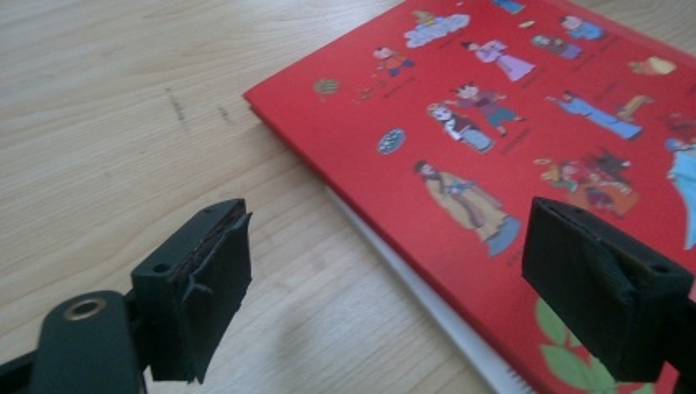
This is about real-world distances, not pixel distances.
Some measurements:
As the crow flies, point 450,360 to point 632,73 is 16 centimeters.
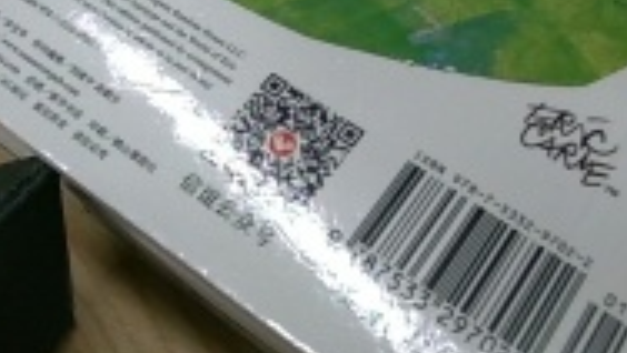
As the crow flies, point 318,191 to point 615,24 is 4 centimeters.
